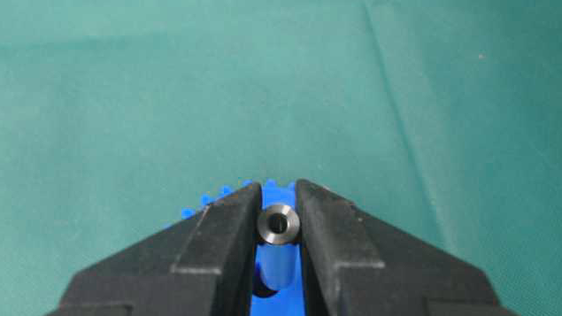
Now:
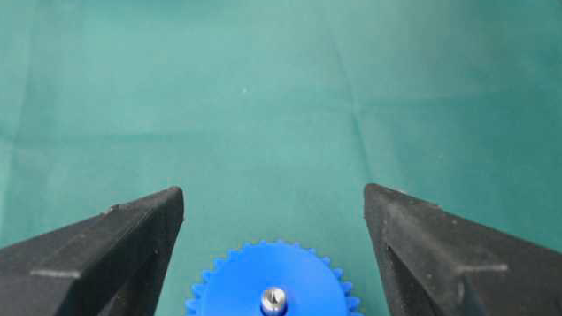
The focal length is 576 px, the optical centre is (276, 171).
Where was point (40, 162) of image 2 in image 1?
out of view
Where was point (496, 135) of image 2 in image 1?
[549, 28]
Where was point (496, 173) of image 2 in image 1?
[551, 77]
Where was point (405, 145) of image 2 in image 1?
[433, 44]
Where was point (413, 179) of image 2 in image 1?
[445, 89]
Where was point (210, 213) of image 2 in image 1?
[181, 144]
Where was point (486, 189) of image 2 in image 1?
[539, 100]
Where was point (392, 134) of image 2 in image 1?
[415, 29]
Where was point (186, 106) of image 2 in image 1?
[144, 1]
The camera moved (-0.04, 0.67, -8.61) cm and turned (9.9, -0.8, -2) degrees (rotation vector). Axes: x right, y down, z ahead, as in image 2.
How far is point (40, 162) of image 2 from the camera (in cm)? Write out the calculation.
In image 1: out of view, so can't triangulate
Depth: about 38.3 cm
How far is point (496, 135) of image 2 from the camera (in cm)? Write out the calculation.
In image 1: (549, 28)
Lens distortion: small
Corrected for the turn = (549, 28) rotated by (-9.9, 0.8, 2) degrees = (555, 139)
Shift in x = 555 - 496 = 59 px
Pixels from centre = 555 - 276 = 279 px
Depth = (focal length * move right - pixels from centre * move ahead) / shift = (576 * (-0.04) - 279 * (-8.61)) / 59 = (-23.04 - (-2402.19)) / 59 = 2379.15 / 59 = 40.3 cm
